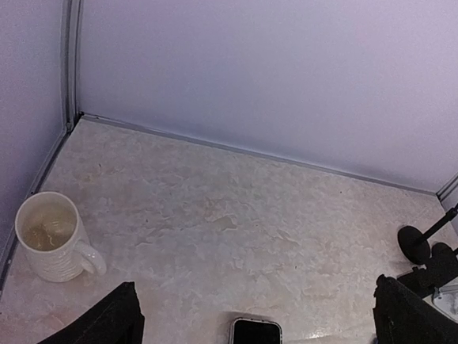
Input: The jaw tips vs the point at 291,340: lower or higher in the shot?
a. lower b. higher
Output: b
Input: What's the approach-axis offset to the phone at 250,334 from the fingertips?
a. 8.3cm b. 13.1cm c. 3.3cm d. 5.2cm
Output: b
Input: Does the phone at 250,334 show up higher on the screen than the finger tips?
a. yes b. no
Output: b
